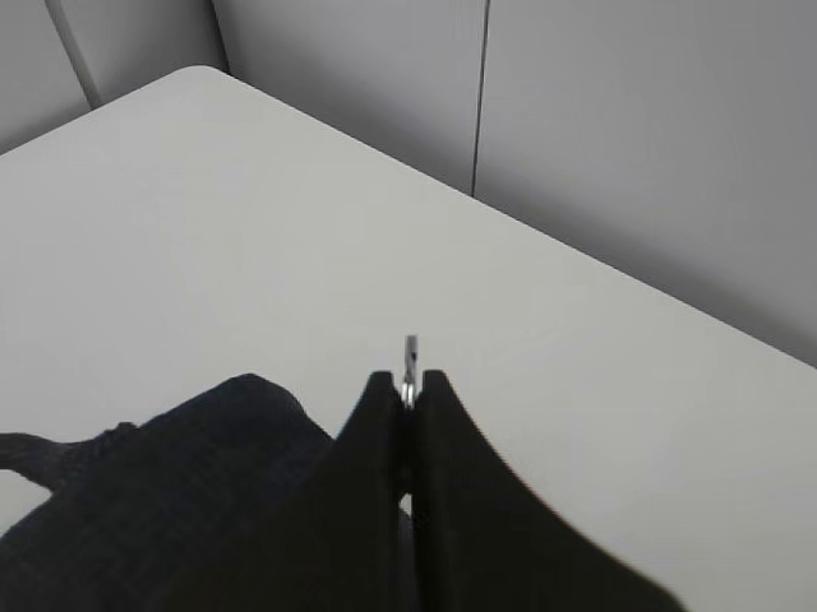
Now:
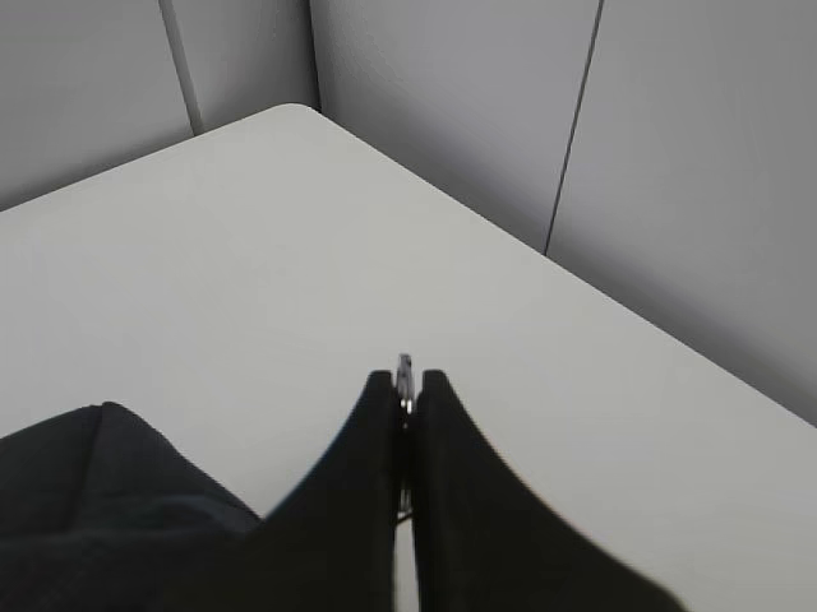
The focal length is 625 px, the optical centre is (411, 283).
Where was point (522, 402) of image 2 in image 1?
[459, 342]
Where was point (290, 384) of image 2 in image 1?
[220, 354]
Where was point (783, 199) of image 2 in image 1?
[689, 110]
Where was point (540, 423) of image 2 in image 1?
[478, 360]
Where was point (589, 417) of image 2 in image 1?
[524, 348]
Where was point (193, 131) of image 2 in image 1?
[90, 105]
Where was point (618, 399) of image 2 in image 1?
[551, 327]
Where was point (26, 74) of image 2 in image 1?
out of view
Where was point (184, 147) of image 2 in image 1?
[81, 123]
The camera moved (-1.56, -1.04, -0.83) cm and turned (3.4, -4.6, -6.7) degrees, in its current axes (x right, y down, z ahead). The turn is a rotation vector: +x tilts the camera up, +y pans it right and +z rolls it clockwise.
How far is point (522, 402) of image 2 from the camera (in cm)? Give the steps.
In image 1: (459, 342)
Lens distortion: small
Corrected for the turn = (459, 342) rotated by (-3.4, 4.6, 6.7) degrees = (501, 389)
Disparity in x = 501 - 522 = -21 px
Pixels from centre = 501 - 411 = 90 px
Depth = (focal length * move right - pixels from centre * move ahead) / disparity = (625 * (-1.56) - 90 * (-0.83)) / (-21) = (-975 - (-74.7)) / (-21) = -900.3 / (-21) = 42.9 cm
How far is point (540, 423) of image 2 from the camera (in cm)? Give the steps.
In image 1: (478, 360)
Lens distortion: small
Corrected for the turn = (478, 360) rotated by (-3.4, 4.6, 6.7) degrees = (518, 409)
Disparity in x = 518 - 540 = -22 px
Pixels from centre = 518 - 411 = 107 px
Depth = (focal length * move right - pixels from centre * move ahead) / disparity = (625 * (-1.56) - 107 * (-0.83)) / (-22) = (-975 - (-88.81)) / (-22) = -886.19 / (-22) = 40.3 cm
